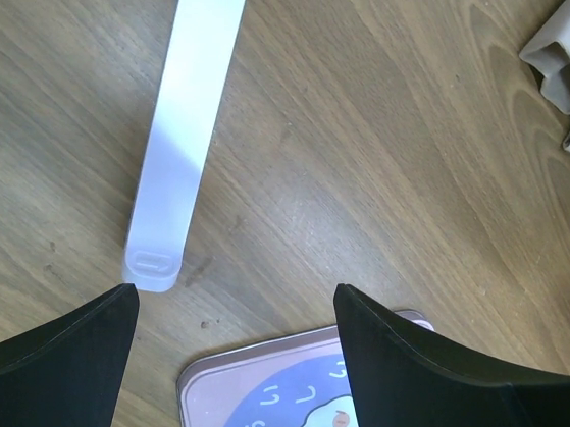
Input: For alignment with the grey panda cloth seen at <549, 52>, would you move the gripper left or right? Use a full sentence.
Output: Aligning the TCP with the grey panda cloth seen at <549, 52> requires a shift to the right.
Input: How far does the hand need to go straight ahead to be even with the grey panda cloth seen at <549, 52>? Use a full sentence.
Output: To be level with the grey panda cloth seen at <549, 52>, the gripper must still advance 6.0 in.
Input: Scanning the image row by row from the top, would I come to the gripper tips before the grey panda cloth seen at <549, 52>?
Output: No.
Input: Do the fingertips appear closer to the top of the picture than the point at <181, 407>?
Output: Yes.
